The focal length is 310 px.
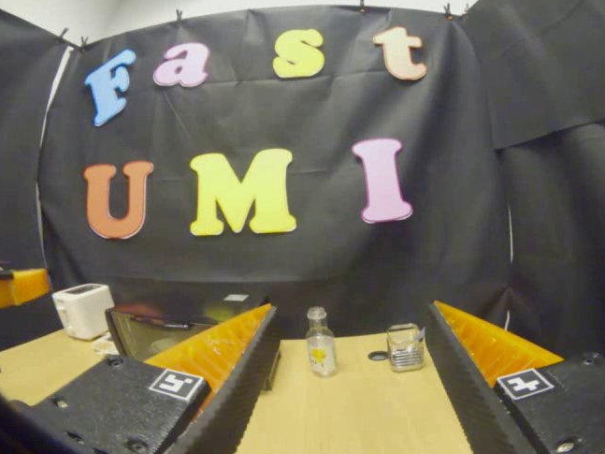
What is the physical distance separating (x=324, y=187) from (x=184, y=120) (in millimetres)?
579

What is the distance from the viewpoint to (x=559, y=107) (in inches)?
19.82

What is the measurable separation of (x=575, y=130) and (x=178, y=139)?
1.229 m

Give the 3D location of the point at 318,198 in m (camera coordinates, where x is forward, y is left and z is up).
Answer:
(0.940, -0.050, 0.100)

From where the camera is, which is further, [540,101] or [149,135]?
[149,135]

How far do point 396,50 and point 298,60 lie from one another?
0.377m

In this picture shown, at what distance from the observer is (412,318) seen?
35.28 inches

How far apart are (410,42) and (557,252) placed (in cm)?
100.4

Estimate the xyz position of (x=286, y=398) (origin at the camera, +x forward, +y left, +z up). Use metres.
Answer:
(0.519, 0.048, -0.398)

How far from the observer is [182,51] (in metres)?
0.940

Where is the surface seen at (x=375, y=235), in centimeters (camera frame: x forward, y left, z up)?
(91.6, -22.7, -3.2)

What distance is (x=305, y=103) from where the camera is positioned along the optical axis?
0.944m

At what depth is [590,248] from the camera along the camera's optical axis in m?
0.476

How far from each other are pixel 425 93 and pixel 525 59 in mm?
390

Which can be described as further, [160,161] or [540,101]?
[160,161]

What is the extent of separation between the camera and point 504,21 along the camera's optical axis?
1.979 ft

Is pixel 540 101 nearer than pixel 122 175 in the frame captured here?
Yes

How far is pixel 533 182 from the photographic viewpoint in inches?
26.51

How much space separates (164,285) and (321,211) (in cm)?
61.8

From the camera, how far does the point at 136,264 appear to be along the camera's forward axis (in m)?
0.935

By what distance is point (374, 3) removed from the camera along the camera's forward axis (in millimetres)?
923
